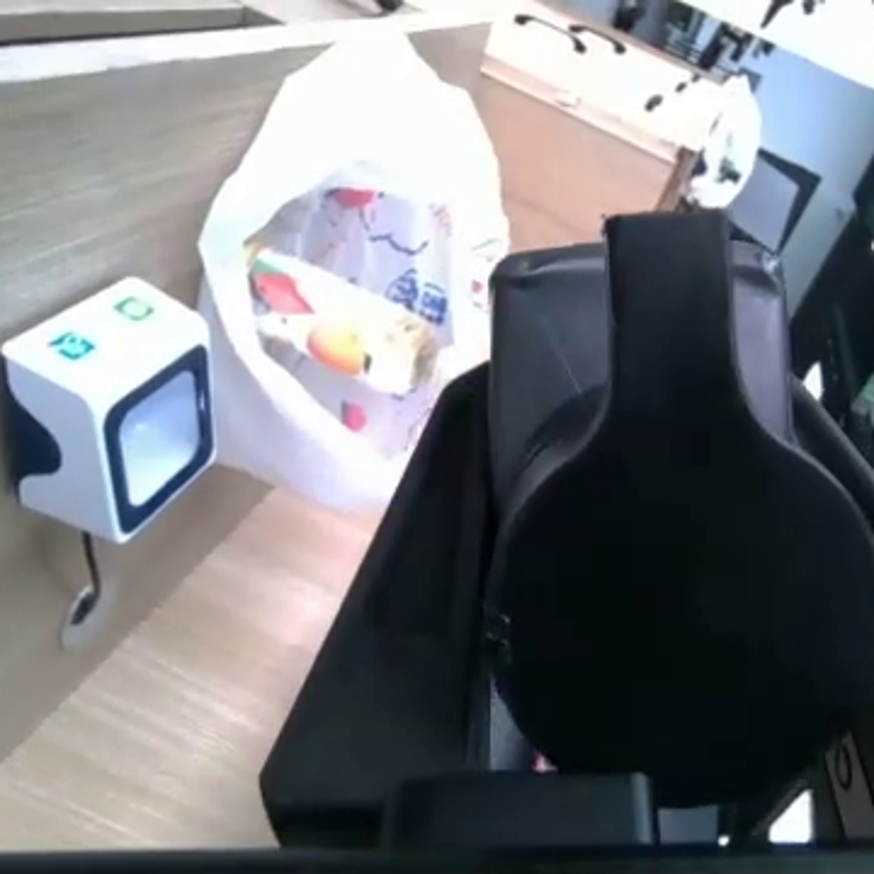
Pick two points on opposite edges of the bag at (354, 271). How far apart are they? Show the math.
True size ≈ 31.3 cm
Opposite edges: (237, 467), (463, 90)
Size in the image = √((463 − 237)² + (467 − 90)²) = 440 px
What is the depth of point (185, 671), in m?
0.658
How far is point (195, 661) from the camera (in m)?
0.669
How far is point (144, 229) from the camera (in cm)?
44.0
